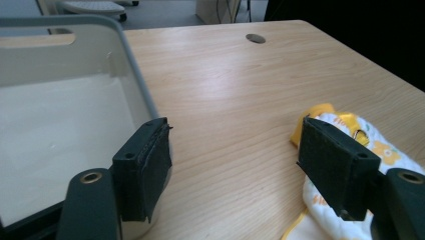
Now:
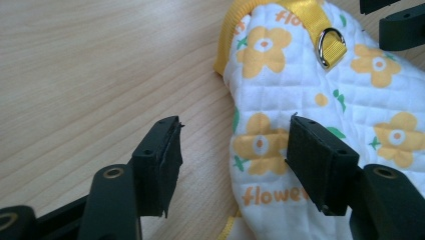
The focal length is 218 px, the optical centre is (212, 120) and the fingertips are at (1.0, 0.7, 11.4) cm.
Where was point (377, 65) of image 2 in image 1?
[386, 153]
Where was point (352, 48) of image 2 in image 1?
[372, 142]
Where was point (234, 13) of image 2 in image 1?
[310, 113]
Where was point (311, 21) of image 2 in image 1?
[350, 125]
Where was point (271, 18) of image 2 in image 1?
[330, 120]
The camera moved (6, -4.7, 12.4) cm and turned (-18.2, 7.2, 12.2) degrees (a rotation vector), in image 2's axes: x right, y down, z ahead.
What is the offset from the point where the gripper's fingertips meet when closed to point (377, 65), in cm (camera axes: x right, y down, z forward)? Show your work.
Same point in image 1: (386, 153)
Lens distortion: small, but the shift is too small to rely on once the turn is undone
Estimated depth ~ 12.8 cm
Right of the camera = (x - centre x) * depth / focal length = (377 - 212) * 12.8 / 218 = 9.7 cm
Down from the camera = (y - centre y) * depth / focal length = (65 - 120) * 12.8 / 218 = -3.2 cm
Offset = (right, down, depth) - fingertips = (9.7, -3.2, 12.8) - (1.0, 0.7, 11.4) = (8.7, -3.9, 1.4) cm
Would the fingertips close on that exact spot? no
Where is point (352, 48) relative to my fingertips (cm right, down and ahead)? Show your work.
Same point in image 1: (372, 142)
Lens distortion: small, but the shift is too small to rely on once the turn is undone
Estimated depth ~ 13.1 cm
Right of the camera = (x - centre x) * depth / focal length = (352 - 212) * 13.1 / 218 = 8.4 cm
Down from the camera = (y - centre y) * depth / focal length = (48 - 120) * 13.1 / 218 = -4.3 cm
Offset = (right, down, depth) - fingertips = (8.4, -4.3, 13.1) - (1.0, 0.7, 11.4) = (7.4, -5.0, 1.7) cm
Would the fingertips close on that exact spot? no
